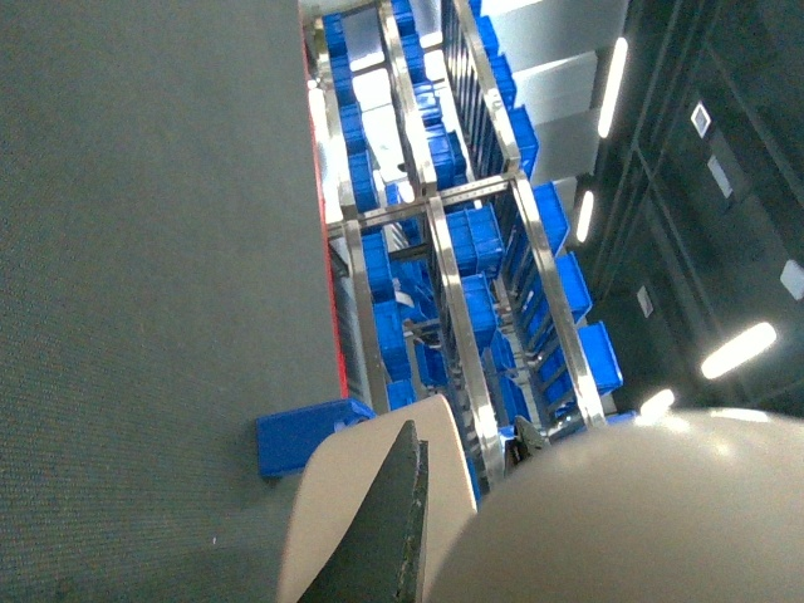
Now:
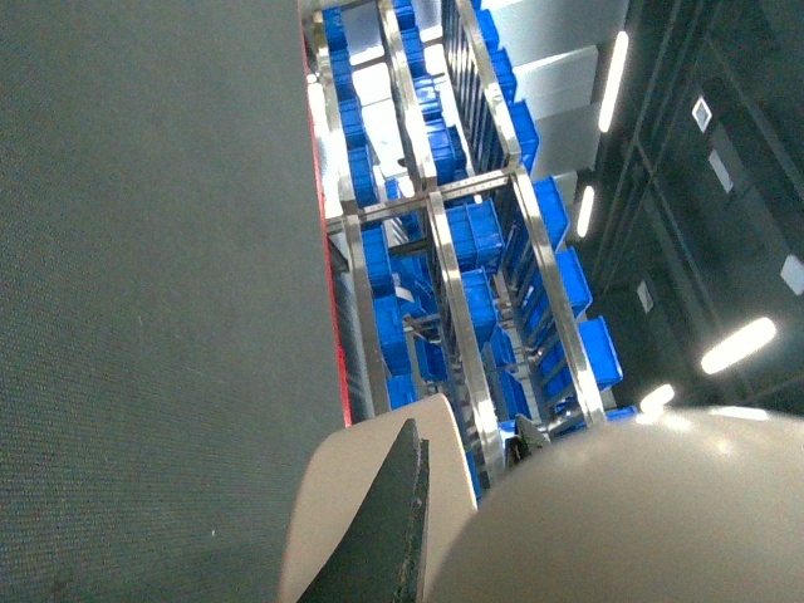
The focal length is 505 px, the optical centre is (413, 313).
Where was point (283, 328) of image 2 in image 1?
[284, 334]
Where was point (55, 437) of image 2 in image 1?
[58, 446]
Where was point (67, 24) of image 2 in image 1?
[71, 33]
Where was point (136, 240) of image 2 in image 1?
[138, 247]
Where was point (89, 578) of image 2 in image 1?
[91, 587]
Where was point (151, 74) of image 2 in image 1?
[154, 82]
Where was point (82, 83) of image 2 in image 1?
[85, 91]
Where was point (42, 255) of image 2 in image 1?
[45, 263]
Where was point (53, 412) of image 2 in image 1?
[55, 421]
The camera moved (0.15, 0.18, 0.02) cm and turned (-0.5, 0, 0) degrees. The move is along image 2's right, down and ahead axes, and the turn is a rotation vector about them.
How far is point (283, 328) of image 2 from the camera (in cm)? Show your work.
In image 1: (284, 334)
Lens distortion: small
With the camera's turn undone = (284, 334) rotated by (0.5, 0, 0) degrees = (284, 330)
Shift in y = 330 - 328 = 2 px, too small to triangulate
Depth by eye ≈ 53.5 cm
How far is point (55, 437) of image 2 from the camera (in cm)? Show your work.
In image 1: (58, 446)
Lens distortion: small
With the camera's turn undone = (58, 446) rotated by (0.5, 0, 0) degrees = (59, 441)
Shift in x = 59 - 55 = 4 px, too small to triangulate
Depth by eye ≈ 22.4 cm
